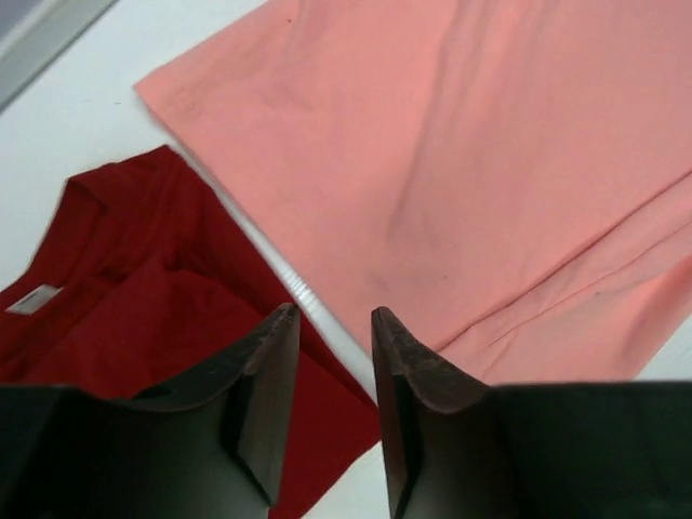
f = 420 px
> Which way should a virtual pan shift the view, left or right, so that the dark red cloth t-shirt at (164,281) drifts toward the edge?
Right.
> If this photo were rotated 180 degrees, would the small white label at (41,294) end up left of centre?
No.
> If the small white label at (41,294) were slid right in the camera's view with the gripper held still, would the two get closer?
Yes.
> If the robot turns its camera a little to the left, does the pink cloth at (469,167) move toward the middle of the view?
No.
